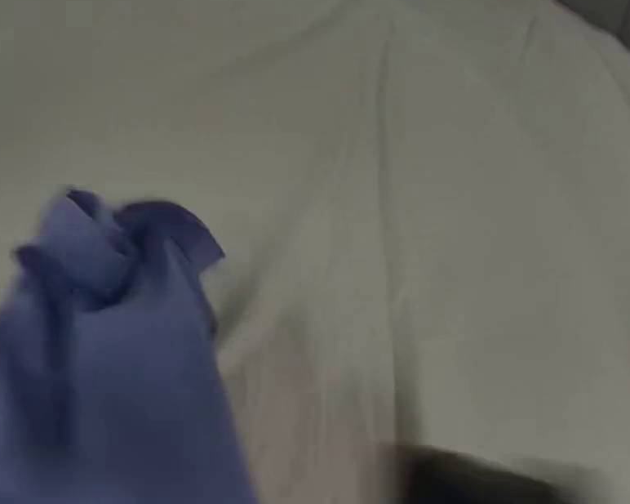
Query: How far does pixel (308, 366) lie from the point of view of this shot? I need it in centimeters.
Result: 20.3 cm from the camera.
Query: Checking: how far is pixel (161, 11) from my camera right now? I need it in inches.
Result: Approximately 17.9 in.
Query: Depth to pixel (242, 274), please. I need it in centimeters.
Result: That's 22.8 cm.
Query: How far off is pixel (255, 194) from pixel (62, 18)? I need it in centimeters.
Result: It comes to 37.8 cm.
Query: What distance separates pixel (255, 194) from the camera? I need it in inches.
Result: Estimated at 10.5 in.
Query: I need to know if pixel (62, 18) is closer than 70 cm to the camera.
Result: yes
